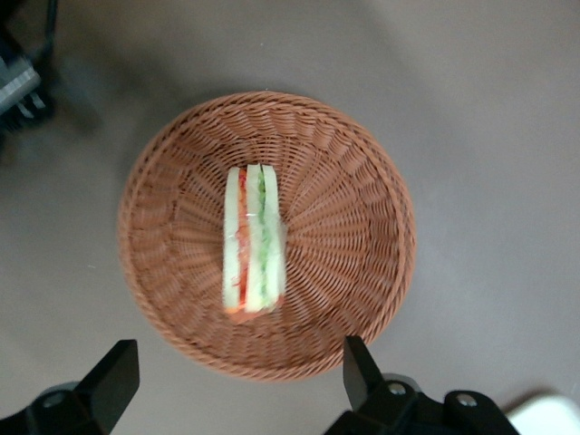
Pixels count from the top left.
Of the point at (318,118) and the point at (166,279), the point at (318,118) is higher.
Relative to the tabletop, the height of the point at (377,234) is 20 mm.
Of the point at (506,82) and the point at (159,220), the point at (506,82) is lower.
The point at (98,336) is 0 mm above the tabletop.
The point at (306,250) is 18 mm above the tabletop.
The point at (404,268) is 55 mm above the tabletop.
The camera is 384 mm above the tabletop.
